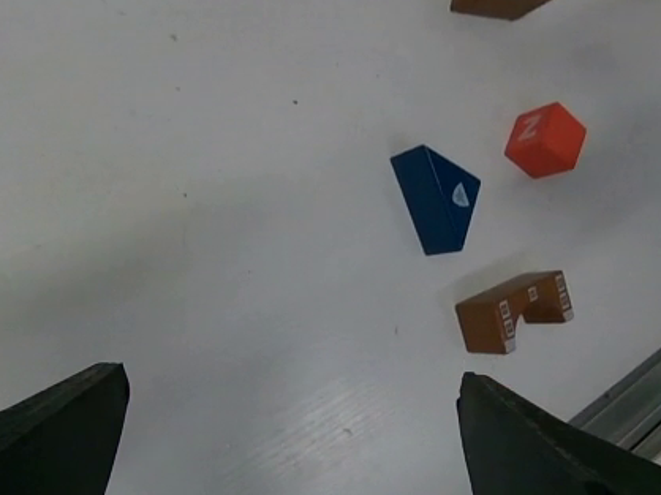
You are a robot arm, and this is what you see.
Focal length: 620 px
The red cube is approximately 4 centimetres in width.
The red cube appears at a camera distance of 35 centimetres.
